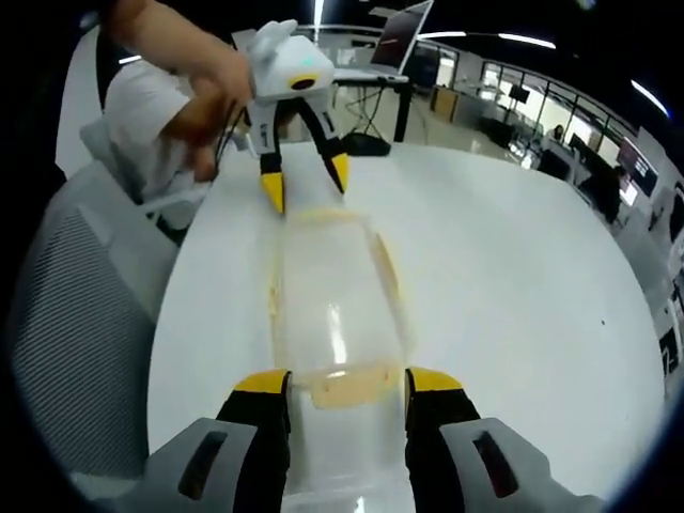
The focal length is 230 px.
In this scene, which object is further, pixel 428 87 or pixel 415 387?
pixel 428 87

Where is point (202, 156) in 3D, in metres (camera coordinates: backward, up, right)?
(-0.490, 0.302, -0.403)

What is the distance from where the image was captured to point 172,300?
0.183 metres

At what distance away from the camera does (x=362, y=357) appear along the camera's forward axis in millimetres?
167

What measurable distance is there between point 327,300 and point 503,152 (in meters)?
4.427

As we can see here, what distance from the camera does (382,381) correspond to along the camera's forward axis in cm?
15.4

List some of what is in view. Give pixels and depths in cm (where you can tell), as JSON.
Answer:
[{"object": "end latch", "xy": [347, 387], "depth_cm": 15.0}, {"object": "laptop", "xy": [401, 37]}, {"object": "container", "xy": [331, 310], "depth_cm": 19.2}, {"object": "chair", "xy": [75, 321]}]

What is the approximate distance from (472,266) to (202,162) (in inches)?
26.61

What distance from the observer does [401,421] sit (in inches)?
5.28

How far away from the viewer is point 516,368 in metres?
0.155

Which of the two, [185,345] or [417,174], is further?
[417,174]

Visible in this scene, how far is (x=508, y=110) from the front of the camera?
2.896 meters

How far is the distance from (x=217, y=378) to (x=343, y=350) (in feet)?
0.355

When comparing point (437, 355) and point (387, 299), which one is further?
point (387, 299)

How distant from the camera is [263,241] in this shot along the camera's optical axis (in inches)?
9.47

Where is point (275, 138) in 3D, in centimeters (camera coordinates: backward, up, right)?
(-20.7, 13.4, -7.6)

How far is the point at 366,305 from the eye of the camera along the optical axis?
19.7cm

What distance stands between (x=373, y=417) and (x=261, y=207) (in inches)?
10.55
